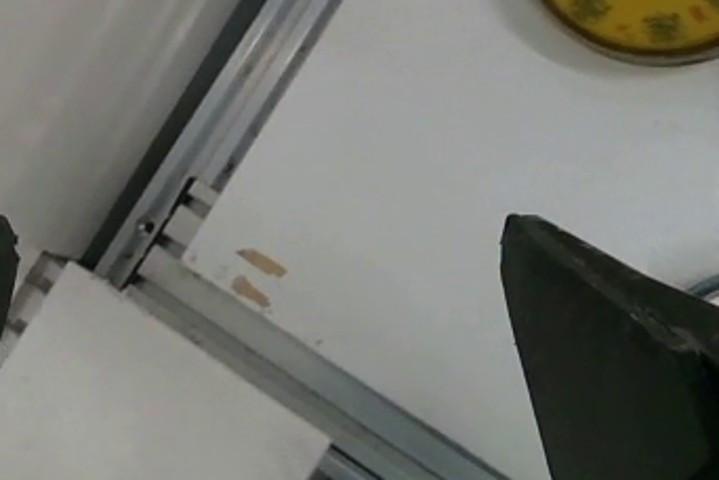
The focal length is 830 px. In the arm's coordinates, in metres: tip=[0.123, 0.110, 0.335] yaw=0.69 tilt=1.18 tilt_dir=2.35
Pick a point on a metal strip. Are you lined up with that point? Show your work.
Metal strip: pixel (238, 104)
Spot straight below the gripper: (398, 332)
Error right in the picture ≈ -0.098 m
Error up in the picture ≈ 0.147 m
Picture right, in the arm's axes = (cos(yaw), sin(yaw)) = (cos(0.69), sin(0.69)) = (0.771, 0.637)
Picture up, in the arm's axes = (-sin(yaw), cos(yaw)) = (-0.637, 0.771)
Move = error right × picture right + error up × picture up = -0.098 × (0.771, 0.637) + 0.147 × (-0.637, 0.771) = (-0.169, 0.051) m
New position = tip + move = (0.123, 0.110) + (-0.169, 0.051) = (-0.046, 0.161) m
Length of the move = √((-0.169)² + 0.051²) = 0.177 m
Lined up (within 0.02 m)? 0.177 ≥ 0.02, so no
